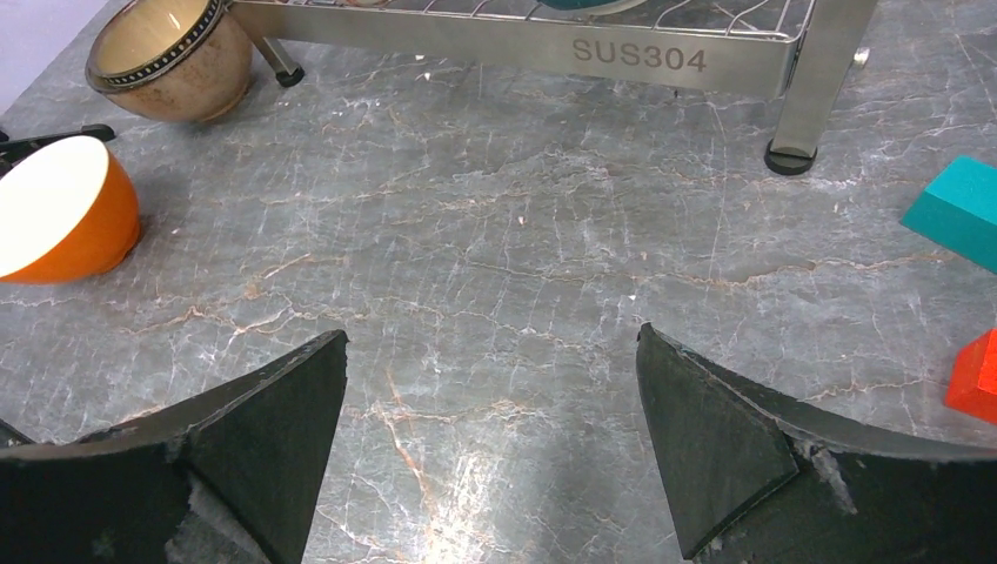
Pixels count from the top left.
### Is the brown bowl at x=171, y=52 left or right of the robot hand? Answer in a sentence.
Relative to the gripper, the brown bowl at x=171, y=52 is on the left.

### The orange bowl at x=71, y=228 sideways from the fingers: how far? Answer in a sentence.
The side offset from the fingertips to the orange bowl at x=71, y=228 works out to 10.5 inches left.

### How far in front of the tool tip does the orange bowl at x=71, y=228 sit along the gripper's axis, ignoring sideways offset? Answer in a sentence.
The remaining forward travel before the fingers are even with the orange bowl at x=71, y=228 is 5.8 inches.

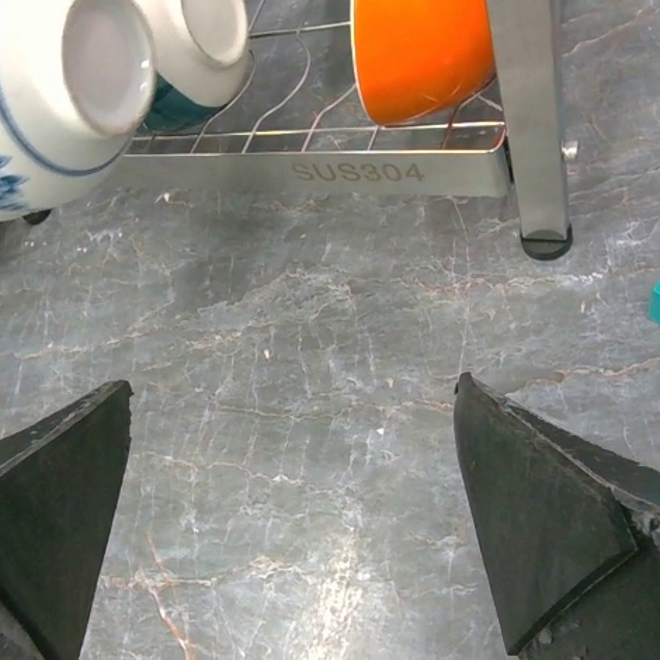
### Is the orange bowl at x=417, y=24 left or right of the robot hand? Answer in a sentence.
Relative to the gripper, the orange bowl at x=417, y=24 is on the right.

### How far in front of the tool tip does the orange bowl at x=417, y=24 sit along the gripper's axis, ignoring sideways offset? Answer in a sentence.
The remaining forward travel before the fingers are even with the orange bowl at x=417, y=24 is 6.1 inches.

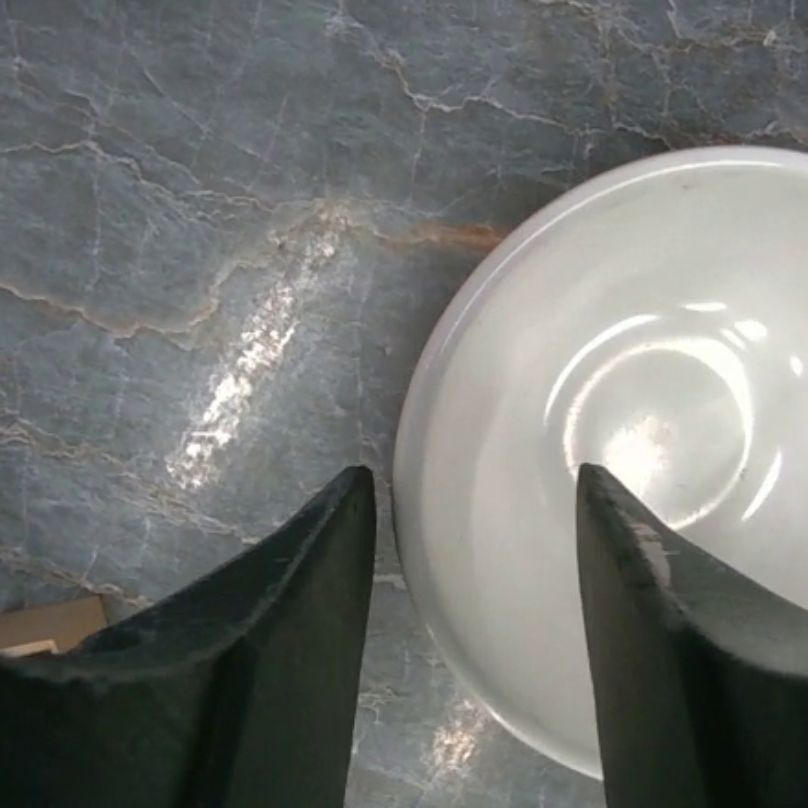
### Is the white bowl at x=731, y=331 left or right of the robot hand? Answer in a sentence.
Relative to the gripper, the white bowl at x=731, y=331 is on the right.

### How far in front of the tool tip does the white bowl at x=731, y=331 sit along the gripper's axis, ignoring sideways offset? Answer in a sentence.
The remaining forward travel before the fingers are even with the white bowl at x=731, y=331 is 1.4 inches.

